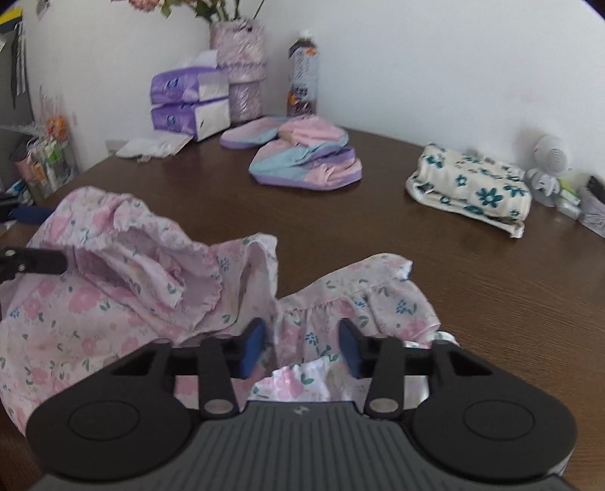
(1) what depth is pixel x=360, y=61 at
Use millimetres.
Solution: about 469mm
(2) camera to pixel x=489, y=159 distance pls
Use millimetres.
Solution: about 437mm
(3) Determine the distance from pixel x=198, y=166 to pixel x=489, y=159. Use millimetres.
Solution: about 525mm
